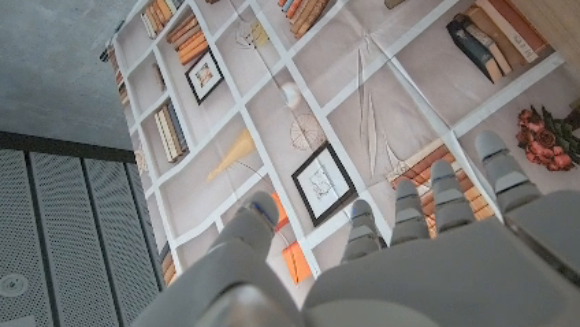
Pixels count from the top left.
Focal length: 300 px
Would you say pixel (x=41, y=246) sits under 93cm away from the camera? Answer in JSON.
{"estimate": false}
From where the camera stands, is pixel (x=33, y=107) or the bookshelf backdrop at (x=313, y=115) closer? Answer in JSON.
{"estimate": "bookshelf backdrop at (x=313, y=115)"}
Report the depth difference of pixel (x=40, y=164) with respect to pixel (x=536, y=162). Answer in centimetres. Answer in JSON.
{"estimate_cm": 106.8}
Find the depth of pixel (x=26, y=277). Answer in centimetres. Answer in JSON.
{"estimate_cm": 118.8}
